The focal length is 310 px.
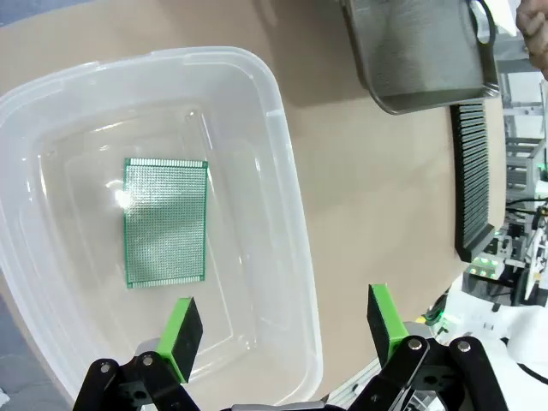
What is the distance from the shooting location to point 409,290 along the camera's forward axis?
0.54 metres

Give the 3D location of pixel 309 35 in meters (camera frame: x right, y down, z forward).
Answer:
(0.044, -0.216, 0.342)

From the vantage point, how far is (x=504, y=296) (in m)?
2.34

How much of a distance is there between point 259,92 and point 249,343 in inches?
11.21

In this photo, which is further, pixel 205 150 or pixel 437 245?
pixel 437 245

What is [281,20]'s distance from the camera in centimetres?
31.8

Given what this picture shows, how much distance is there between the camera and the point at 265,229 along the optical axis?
0.28 meters

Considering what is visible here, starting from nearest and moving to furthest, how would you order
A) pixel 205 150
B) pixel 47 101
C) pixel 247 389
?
pixel 47 101
pixel 205 150
pixel 247 389

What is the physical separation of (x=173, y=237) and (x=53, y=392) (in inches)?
8.82

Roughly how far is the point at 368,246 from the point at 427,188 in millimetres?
186

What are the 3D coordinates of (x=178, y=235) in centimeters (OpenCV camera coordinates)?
(-9.2, 2.5, 28.8)

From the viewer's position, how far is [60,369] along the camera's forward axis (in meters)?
0.15

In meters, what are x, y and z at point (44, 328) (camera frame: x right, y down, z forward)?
(-0.148, 0.076, 0.151)

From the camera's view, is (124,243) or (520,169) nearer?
(124,243)

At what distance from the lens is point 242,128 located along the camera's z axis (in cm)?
25.5

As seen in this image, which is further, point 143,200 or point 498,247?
point 498,247

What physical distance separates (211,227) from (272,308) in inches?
4.25

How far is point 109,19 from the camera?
8.66 inches

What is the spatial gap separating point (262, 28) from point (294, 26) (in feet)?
0.15

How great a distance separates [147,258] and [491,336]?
0.99 metres

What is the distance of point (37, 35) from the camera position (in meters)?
0.18

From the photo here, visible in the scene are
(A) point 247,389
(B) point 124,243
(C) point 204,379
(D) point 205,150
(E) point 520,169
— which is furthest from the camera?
(E) point 520,169

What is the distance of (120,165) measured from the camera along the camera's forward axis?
251mm
